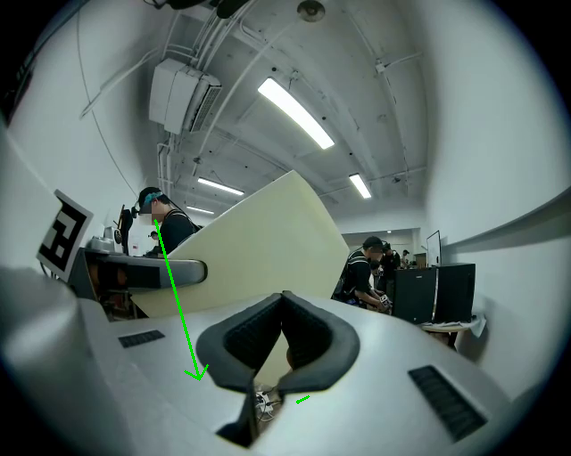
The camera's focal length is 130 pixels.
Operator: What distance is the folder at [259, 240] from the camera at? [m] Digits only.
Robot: 0.18
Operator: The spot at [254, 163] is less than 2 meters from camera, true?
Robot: no
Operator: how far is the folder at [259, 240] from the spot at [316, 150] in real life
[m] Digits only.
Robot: 2.91
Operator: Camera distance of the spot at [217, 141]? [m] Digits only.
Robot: 2.55
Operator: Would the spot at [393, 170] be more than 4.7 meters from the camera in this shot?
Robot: no
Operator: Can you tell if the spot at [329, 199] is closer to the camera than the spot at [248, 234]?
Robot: no
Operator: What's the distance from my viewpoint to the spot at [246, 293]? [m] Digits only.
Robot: 0.15
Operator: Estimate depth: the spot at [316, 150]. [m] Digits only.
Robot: 2.52
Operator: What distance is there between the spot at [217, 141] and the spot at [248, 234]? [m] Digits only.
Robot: 3.36
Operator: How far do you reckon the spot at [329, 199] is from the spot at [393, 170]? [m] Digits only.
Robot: 2.46
